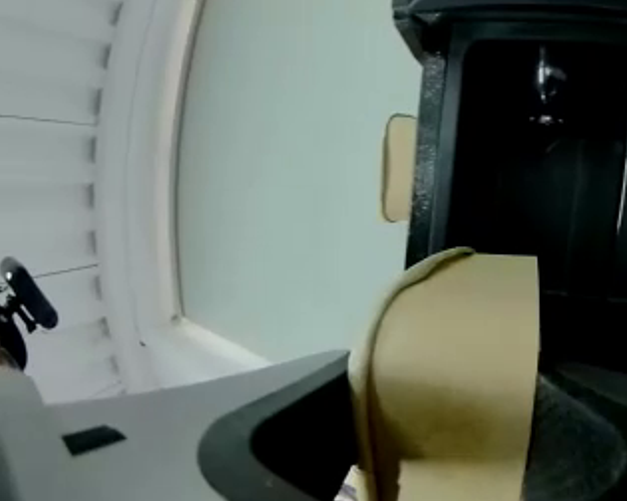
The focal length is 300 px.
As for the spot at (343, 297) and the spot at (239, 350), the farther away is the spot at (239, 350).
Measured from the camera, the spot at (259, 130) is 120 cm away.
Measured from the camera, the closer of the spot at (273, 96) and the spot at (610, 8) is the spot at (610, 8).
The spot at (307, 118) has a depth from the camera of 106 cm.
Taking depth into account, the spot at (610, 8) and the spot at (239, 350) are 162 cm apart.
The camera is separated from the spot at (305, 2) by 100 cm.
As the crow flies, the spot at (305, 2) to the spot at (343, 297) is 113 cm.
